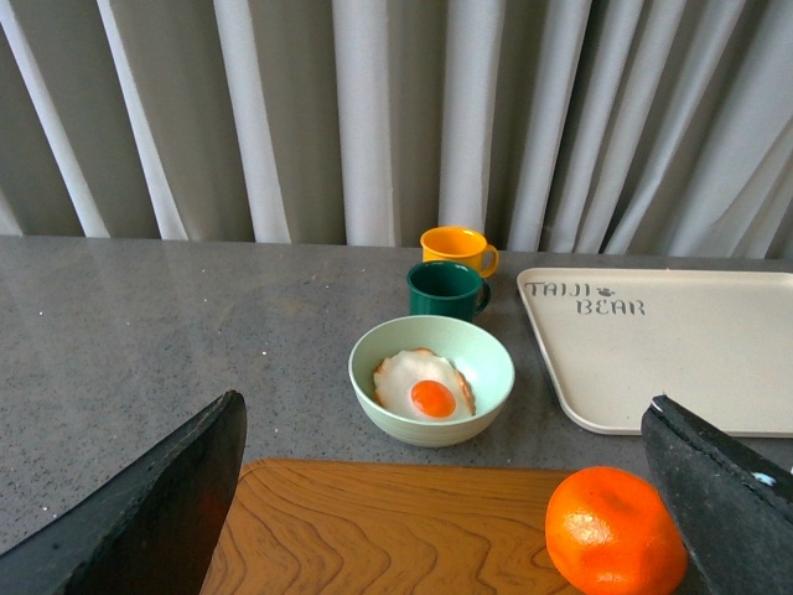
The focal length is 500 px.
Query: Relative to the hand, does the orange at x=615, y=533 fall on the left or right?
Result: right
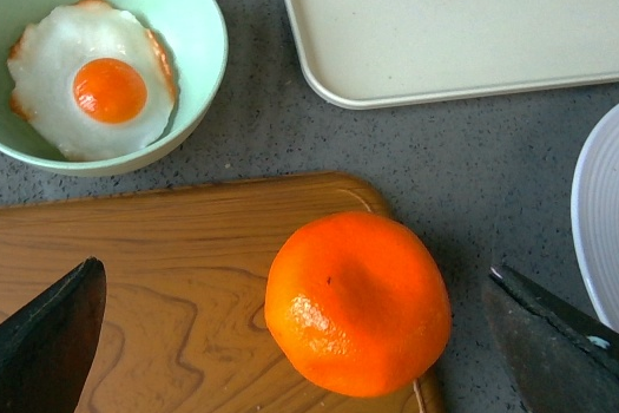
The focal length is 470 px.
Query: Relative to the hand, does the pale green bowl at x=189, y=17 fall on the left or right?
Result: left
